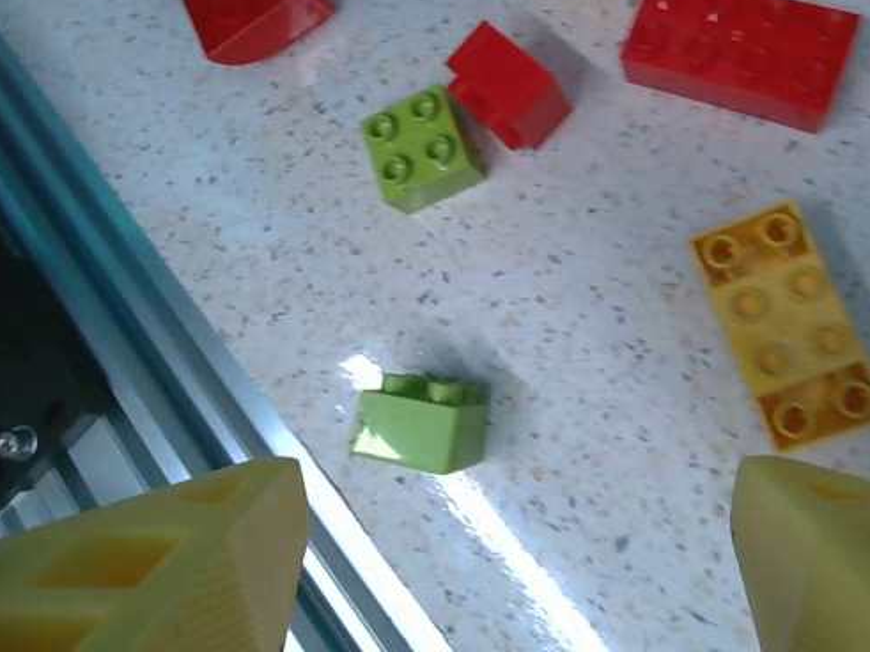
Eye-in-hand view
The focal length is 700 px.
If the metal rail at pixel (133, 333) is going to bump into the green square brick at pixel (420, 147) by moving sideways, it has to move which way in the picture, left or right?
Right
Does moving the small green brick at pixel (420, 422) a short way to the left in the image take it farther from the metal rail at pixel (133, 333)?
No
